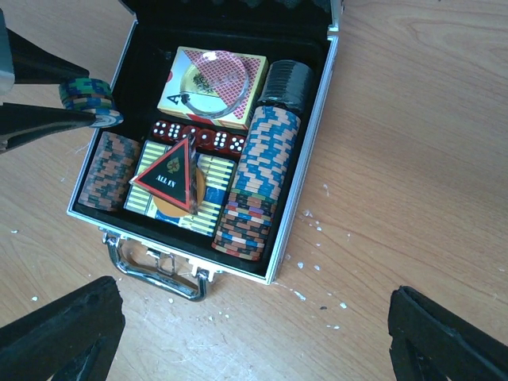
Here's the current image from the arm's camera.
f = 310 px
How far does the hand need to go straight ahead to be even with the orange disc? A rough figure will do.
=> 155 millimetres
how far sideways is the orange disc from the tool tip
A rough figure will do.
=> left 77 millimetres
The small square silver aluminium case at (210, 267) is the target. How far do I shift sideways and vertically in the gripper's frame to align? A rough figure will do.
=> left 37 millimetres / down 94 millimetres
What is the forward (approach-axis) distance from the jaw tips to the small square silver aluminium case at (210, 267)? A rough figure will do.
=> 116 millimetres
